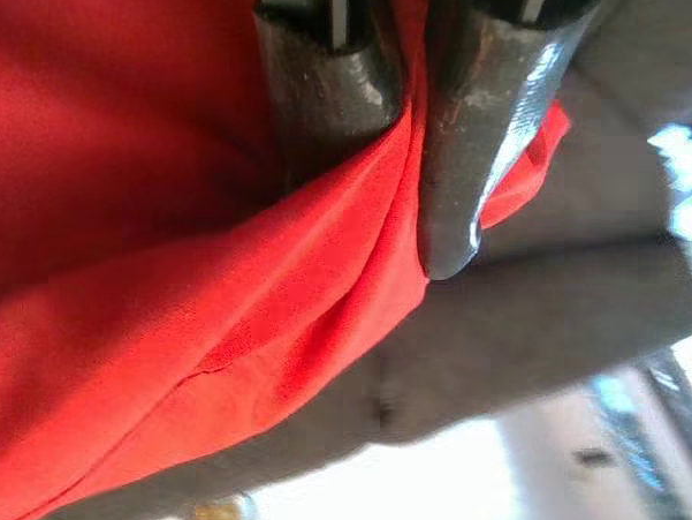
Operator: Which one's further back, the point at (369, 203) or the point at (176, 456)? Reply in plain English.
Robot: In this photo, of the point at (369, 203) and the point at (176, 456), the more distant one is the point at (176, 456).
Operator: Find the distance between the point at (223, 166) and the camera. Reply in plain English.
Robot: The point at (223, 166) is at a depth of 74 mm.
Operator: How far does the point at (458, 195) sit from the point at (298, 216)? Reply in plain English.
Robot: The vector from the point at (298, 216) to the point at (458, 195) has a length of 23 mm.
Operator: Work out how far the point at (297, 160) is from the camera's viewpoint. Reply in plain English.
Robot: The camera's distance to the point at (297, 160) comes out to 62 mm.
Operator: I'd like to know the distance between the point at (176, 456) and the point at (223, 166). Reply in plain English.
Robot: As the crow flies, the point at (176, 456) to the point at (223, 166) is 59 mm.
Operator: What's the depth to the point at (208, 126)? Reply in plain English.
Robot: As far as I can tell, the point at (208, 126) is 74 mm from the camera.
Operator: If I drew a straight line from the point at (297, 160) to the point at (208, 126), how long would it be? Reply in plain English.
Robot: A string stretched from the point at (297, 160) to the point at (208, 126) would measure 21 mm.
